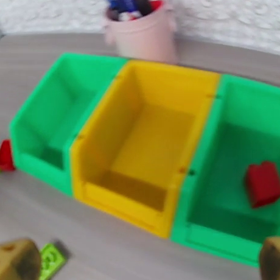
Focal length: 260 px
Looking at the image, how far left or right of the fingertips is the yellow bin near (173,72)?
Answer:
Right: 0.02m
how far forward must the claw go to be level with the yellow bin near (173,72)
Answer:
0.24m
